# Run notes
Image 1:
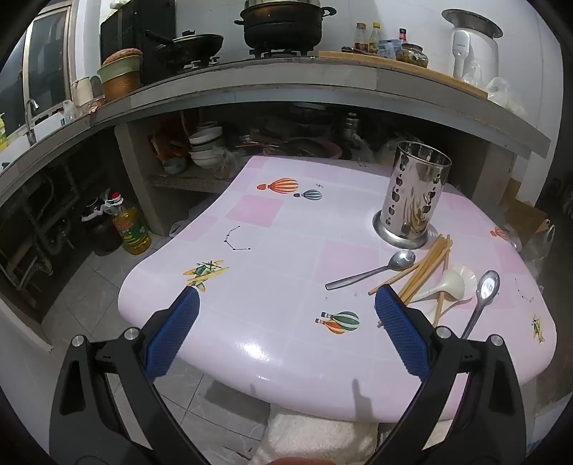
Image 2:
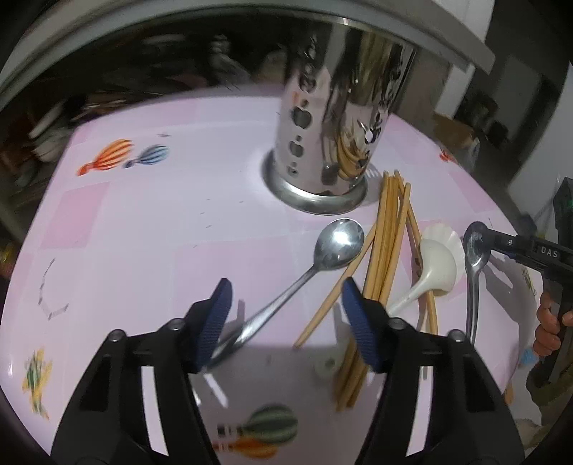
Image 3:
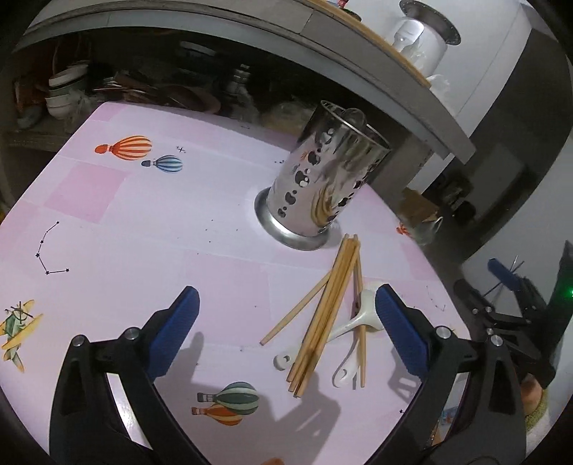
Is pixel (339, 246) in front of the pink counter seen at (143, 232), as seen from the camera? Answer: No
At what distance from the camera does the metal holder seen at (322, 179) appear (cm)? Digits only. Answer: 22.6
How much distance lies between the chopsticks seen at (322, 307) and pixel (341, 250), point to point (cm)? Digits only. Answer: 10.4
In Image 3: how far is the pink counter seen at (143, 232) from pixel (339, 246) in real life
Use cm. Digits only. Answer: 26.7
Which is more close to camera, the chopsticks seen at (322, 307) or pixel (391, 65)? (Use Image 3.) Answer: chopsticks seen at (322, 307)
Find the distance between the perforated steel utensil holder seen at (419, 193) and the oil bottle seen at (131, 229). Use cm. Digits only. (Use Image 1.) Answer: 118.0
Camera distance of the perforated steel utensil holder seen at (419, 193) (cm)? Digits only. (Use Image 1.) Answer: 30.1
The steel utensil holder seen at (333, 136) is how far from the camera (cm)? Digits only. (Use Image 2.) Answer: 15.6
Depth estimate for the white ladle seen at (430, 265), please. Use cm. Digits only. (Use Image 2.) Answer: 15.1
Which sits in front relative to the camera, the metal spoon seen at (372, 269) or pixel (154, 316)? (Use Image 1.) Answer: pixel (154, 316)
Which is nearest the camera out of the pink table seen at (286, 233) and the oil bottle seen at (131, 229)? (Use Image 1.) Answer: pink table
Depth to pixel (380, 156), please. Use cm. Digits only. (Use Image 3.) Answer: 20.7
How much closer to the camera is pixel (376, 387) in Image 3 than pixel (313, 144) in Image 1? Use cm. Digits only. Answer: 57.9
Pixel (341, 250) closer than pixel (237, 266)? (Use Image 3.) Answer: No
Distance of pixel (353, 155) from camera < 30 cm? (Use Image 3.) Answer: Yes
